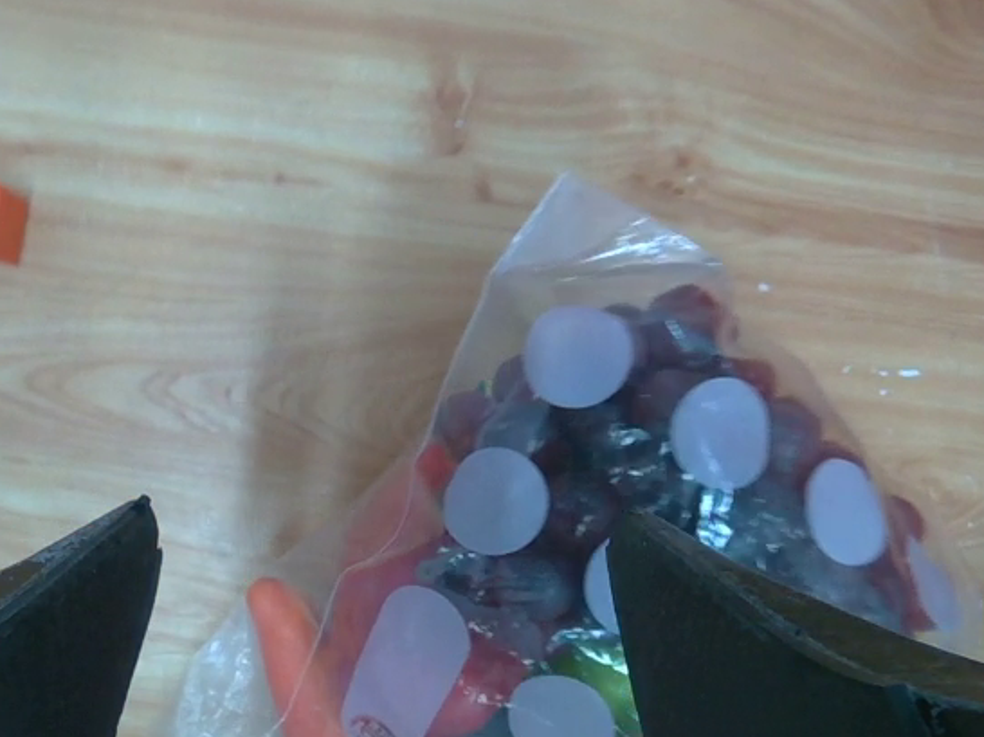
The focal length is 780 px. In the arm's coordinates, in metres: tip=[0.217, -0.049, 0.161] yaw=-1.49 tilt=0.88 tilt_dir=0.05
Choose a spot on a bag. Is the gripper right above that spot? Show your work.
Bag: at (442, 703)
Going straight down, the gripper lands at: (367, 471)
Gap right in the picture ~ 0.018 m
Gap up in the picture ~ -0.054 m
Picture right, in the arm's axes = (cos(yaw), sin(yaw)) = (cos(-1.49), sin(-1.49)) = (0.081, -0.997)
Picture up, in the arm's axes = (-sin(yaw), cos(yaw)) = (0.997, 0.081)
Move = gap right * picture right + gap up * picture up = 0.018 * (0.081, -0.997) + (-0.054) * (0.997, 0.081) = (-0.052, -0.022) m
Target = tip + move = (0.217, -0.049) + (-0.052, -0.022) = (0.165, -0.071) m
Length of the move = sqrt((-0.052)**2 + (-0.022)**2) = 0.056 m
Lined up (within 0.02 m)? 0.056 >= 0.02, so no
